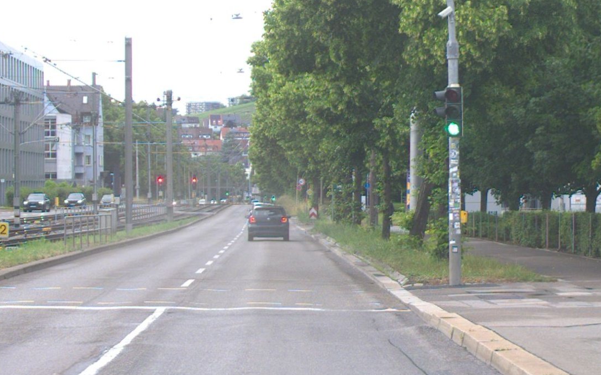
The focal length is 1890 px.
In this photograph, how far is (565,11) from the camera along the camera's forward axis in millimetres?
36898

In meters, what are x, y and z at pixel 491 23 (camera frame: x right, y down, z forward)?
(3.42, -2.92, 33.89)

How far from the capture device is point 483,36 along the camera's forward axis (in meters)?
34.2

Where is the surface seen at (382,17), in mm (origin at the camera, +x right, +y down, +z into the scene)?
(1618, -3324, 37311)

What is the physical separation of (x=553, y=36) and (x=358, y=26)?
463 centimetres

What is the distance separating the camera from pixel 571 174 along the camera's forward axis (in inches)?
2243

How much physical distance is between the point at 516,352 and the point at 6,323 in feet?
26.0

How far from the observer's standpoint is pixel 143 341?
1966 centimetres

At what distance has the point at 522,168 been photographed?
59.6m

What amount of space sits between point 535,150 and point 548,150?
65.7 inches

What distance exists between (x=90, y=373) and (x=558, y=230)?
151 feet

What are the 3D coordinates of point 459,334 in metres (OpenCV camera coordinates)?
(1.70, 1.57, 20.31)

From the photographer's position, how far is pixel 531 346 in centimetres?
1676

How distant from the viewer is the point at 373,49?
137 feet

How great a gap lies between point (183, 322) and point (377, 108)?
36.9 m

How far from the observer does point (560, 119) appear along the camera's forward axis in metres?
50.9

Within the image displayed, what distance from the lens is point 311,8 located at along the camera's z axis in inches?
1525
